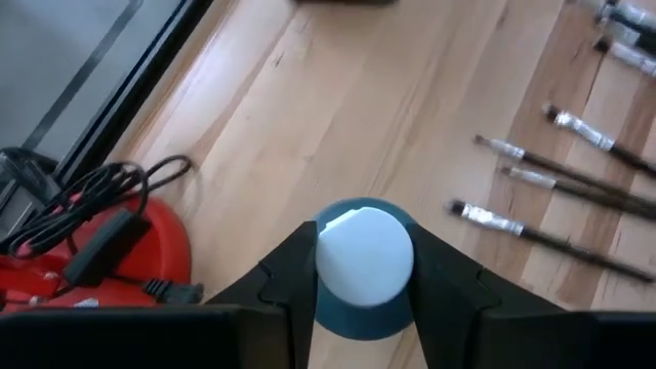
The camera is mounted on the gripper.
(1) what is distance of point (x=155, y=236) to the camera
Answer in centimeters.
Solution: Around 25.4 cm
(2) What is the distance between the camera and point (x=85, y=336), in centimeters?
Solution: Around 3.4 cm
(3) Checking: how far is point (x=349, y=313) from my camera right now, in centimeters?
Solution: Around 10.0 cm
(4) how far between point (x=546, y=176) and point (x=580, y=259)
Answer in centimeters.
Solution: Around 6.1 cm
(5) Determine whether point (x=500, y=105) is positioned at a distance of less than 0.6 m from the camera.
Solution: Yes
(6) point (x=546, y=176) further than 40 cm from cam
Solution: No
